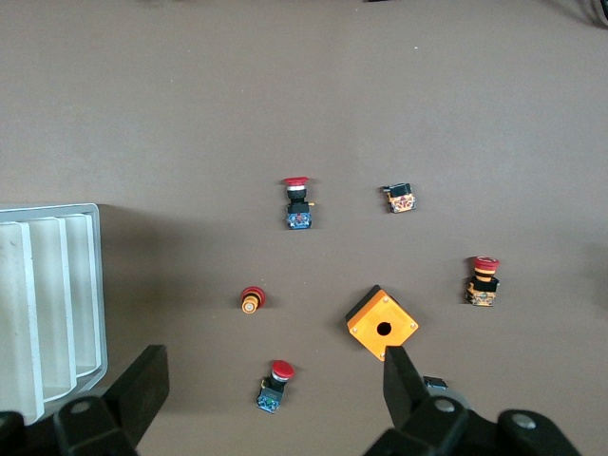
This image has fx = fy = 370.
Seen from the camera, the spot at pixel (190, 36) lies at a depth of 55 centimeters.
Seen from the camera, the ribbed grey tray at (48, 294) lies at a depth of 48 centimeters.
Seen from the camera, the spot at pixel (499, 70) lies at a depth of 56 centimeters.
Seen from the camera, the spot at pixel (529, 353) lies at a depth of 61 centimeters.
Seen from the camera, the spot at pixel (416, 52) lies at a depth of 55 centimeters.
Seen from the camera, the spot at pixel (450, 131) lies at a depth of 57 centimeters.
